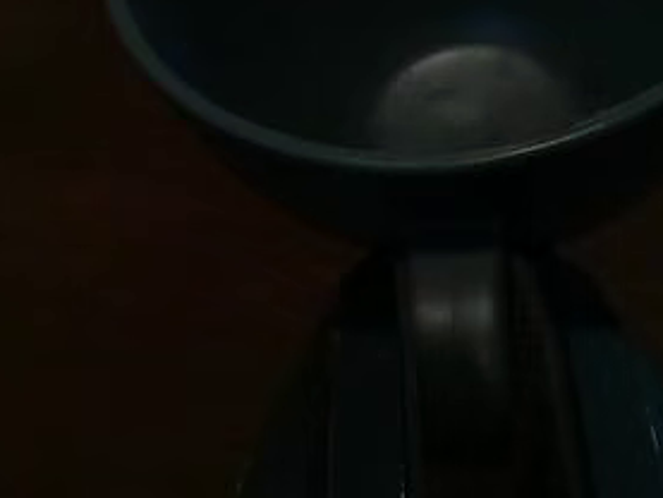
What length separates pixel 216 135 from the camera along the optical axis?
95 mm

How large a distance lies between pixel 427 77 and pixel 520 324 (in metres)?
0.07

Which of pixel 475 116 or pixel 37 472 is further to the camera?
pixel 37 472

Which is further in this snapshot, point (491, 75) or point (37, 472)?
point (37, 472)

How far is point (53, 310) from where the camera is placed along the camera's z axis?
28.0 cm

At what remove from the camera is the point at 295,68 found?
0.15 metres

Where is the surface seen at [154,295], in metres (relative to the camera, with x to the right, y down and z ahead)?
(-0.050, 0.013, 0.281)

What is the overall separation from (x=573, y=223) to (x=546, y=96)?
0.06 m

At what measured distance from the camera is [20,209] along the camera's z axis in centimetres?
31.6

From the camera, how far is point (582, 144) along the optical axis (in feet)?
0.28

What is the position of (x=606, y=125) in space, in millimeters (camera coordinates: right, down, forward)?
(24, -11, 84)

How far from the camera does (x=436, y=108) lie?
0.521ft

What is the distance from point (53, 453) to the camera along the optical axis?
0.794ft

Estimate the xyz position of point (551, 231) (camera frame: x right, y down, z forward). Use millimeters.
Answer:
(23, -2, 101)

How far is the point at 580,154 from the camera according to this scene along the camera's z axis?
86mm

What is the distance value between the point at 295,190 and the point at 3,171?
0.26m

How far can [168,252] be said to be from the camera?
0.29 m

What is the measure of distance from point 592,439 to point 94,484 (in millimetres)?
177

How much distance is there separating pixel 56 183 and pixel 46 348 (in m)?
0.07
